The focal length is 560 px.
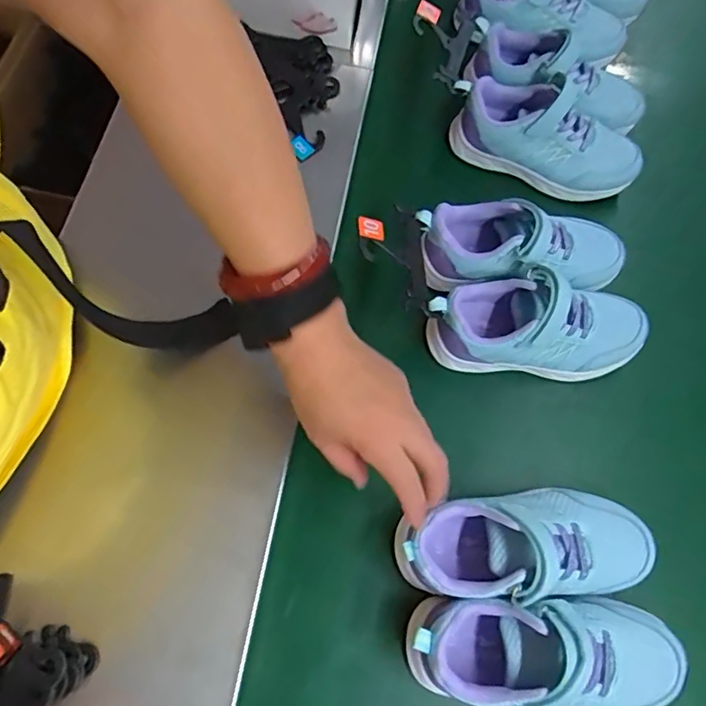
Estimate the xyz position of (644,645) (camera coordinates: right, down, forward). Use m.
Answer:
(0.201, 0.202, 0.392)

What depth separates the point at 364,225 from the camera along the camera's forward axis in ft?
1.459

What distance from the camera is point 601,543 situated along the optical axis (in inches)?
16.41

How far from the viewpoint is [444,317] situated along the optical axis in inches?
17.91

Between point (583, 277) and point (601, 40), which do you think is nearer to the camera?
point (583, 277)

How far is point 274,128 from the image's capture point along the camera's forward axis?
0.995 ft

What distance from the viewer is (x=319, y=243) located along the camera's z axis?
1.123 ft

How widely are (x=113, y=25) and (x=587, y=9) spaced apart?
1.783ft

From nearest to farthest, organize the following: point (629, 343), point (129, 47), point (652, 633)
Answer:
1. point (129, 47)
2. point (652, 633)
3. point (629, 343)

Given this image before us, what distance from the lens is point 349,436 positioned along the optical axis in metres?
0.346

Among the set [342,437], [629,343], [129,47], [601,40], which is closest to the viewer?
[129,47]

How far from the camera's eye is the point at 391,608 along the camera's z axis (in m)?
0.446

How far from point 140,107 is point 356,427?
211 millimetres

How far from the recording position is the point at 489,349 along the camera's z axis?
0.466m

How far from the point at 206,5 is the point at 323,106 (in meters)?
0.331

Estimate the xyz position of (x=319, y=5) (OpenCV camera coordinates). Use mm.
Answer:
(-33, -345, 548)

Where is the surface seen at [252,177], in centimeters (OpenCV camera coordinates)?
(-5.4, -9.4, 29.7)

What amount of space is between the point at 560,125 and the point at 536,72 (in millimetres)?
76

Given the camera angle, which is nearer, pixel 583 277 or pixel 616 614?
pixel 616 614

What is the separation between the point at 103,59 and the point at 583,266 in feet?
1.348

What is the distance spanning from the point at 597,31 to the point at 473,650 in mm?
627

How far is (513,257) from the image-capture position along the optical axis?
0.470 metres

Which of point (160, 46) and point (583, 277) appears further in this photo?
point (583, 277)
